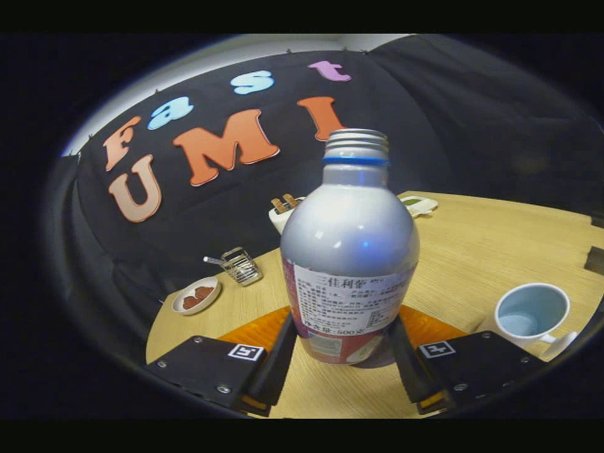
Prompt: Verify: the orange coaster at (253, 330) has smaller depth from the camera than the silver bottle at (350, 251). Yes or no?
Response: No

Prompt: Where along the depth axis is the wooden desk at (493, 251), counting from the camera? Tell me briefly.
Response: About 20.6 cm.

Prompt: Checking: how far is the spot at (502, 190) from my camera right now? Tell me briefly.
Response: The depth is 43.0 cm.

